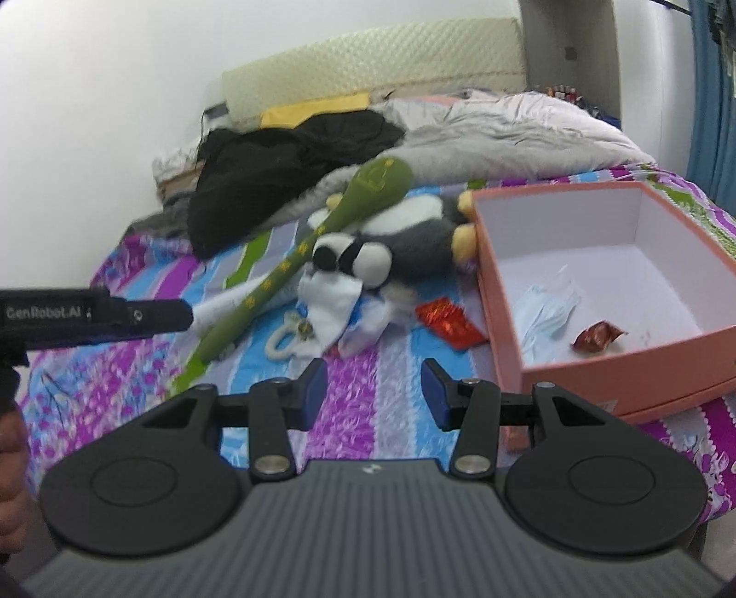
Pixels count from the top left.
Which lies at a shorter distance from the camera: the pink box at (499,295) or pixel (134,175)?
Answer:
the pink box at (499,295)
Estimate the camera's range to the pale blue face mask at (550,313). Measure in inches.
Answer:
15.4 in
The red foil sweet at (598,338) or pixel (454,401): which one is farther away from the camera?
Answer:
the red foil sweet at (598,338)
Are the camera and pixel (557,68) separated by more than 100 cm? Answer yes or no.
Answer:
yes
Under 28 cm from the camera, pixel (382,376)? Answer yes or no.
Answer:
no
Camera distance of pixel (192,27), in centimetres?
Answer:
148.4 cm
